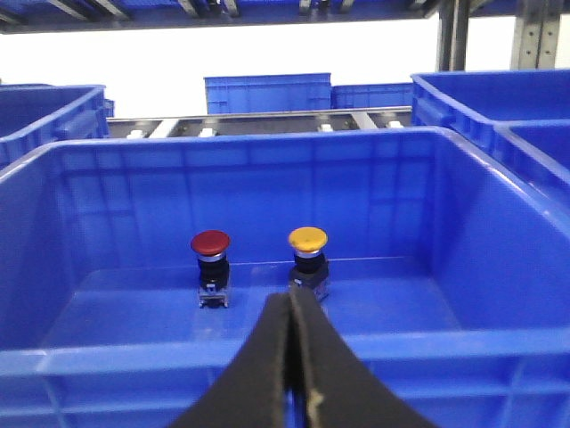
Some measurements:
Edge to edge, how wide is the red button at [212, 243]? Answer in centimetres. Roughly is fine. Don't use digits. four centimetres
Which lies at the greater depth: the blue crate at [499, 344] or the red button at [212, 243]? the red button
